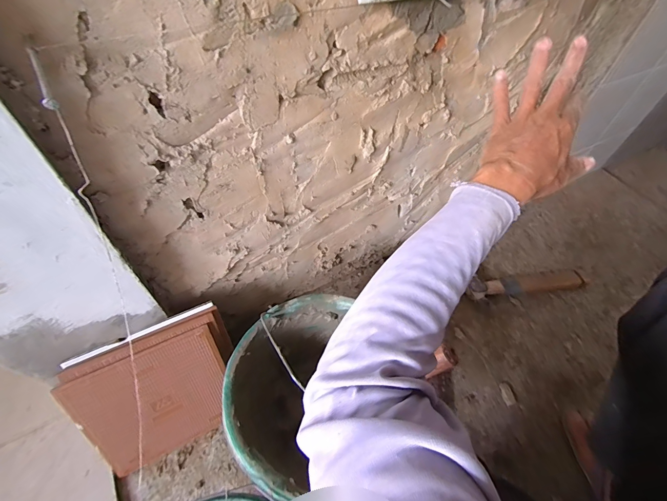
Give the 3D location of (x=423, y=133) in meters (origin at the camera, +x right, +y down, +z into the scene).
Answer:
(0.138, -0.180, 0.512)

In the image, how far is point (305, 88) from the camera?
0.36 m

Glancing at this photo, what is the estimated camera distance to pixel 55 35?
23.9cm

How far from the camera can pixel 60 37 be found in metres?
0.24

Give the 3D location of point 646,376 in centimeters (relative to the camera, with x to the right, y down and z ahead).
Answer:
(35.8, 14.4, 38.1)

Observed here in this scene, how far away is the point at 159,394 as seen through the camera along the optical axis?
1.639ft

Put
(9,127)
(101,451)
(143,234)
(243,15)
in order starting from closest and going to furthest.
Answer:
(9,127) < (243,15) < (143,234) < (101,451)

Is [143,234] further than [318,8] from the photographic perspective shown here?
Yes

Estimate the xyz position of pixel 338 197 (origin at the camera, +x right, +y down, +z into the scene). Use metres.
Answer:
(0.008, -0.084, 0.532)

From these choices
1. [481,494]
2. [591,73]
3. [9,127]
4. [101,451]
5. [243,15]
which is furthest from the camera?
[591,73]

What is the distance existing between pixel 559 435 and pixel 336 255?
0.51 metres

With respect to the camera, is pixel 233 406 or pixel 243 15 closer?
pixel 243 15

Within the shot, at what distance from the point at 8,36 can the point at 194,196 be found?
0.19 meters

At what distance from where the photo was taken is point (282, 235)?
52.6cm

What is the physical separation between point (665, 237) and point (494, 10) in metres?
0.90

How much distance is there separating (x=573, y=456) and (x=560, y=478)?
0.05 m

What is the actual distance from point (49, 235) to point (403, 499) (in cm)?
36.6

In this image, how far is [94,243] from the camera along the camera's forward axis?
338mm

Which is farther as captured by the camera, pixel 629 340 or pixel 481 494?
pixel 629 340

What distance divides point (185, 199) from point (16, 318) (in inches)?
8.56

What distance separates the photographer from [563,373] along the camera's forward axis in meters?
0.66

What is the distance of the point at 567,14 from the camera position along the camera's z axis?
48.1 centimetres

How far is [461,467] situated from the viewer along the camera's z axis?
0.18 meters
